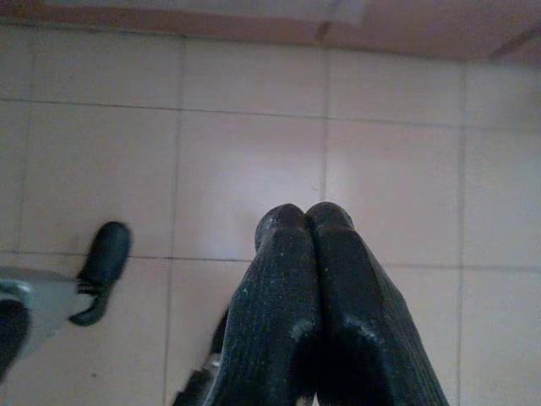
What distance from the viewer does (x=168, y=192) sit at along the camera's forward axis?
0.69 meters

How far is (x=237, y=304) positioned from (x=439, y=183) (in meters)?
0.77

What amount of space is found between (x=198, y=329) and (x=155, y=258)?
0.17 metres

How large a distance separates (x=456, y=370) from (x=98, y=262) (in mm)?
757

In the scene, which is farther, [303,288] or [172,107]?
[172,107]

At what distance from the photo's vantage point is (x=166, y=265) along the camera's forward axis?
68.4cm

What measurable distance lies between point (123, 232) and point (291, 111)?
1.359ft

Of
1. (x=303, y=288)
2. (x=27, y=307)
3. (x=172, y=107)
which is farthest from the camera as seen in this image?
(x=172, y=107)

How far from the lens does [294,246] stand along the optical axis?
6.9 centimetres

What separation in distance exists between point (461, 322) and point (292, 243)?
0.80m

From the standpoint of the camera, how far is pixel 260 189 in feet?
2.30

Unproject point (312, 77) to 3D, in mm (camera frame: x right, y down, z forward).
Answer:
(91, -257, 726)

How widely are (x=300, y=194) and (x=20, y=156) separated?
1.853 ft

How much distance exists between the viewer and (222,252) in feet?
2.28

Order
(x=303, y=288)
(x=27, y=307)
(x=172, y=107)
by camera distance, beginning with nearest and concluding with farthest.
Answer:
(x=303, y=288) → (x=27, y=307) → (x=172, y=107)

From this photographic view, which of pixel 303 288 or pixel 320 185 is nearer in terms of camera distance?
pixel 303 288

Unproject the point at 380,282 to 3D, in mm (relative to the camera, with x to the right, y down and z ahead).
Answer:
(21, 16, 64)

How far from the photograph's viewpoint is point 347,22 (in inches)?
24.79

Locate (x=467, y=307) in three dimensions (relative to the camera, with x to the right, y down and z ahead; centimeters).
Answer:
(42.1, 23.3, 71.8)

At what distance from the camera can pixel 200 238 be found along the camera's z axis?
2.251 ft

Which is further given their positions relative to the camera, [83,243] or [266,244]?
[83,243]

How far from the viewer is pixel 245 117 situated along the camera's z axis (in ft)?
2.33

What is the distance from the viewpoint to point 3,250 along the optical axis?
2.184 ft
